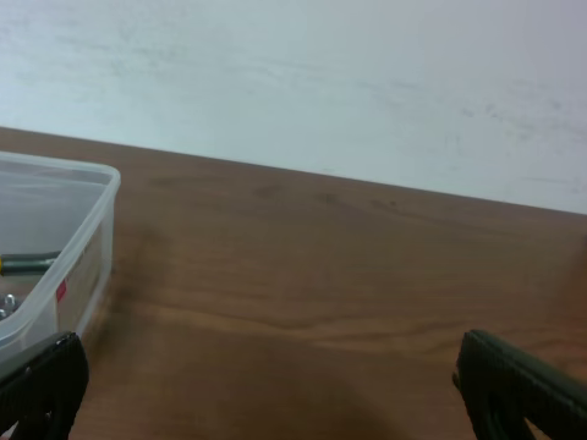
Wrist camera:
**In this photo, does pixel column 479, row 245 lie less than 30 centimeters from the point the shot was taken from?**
nope

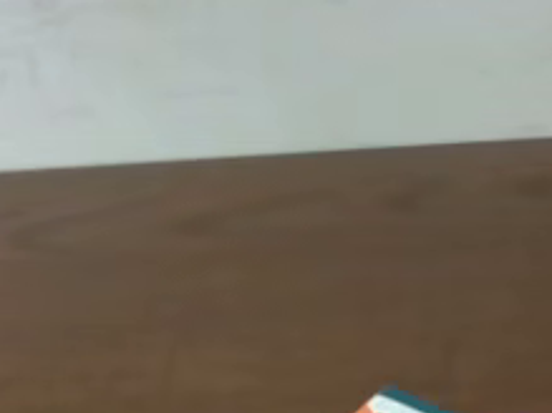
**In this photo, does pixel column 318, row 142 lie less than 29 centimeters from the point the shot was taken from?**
nope

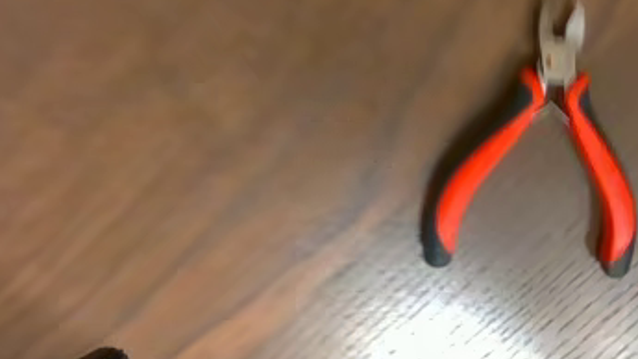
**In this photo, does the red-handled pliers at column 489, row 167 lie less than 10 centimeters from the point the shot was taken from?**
nope

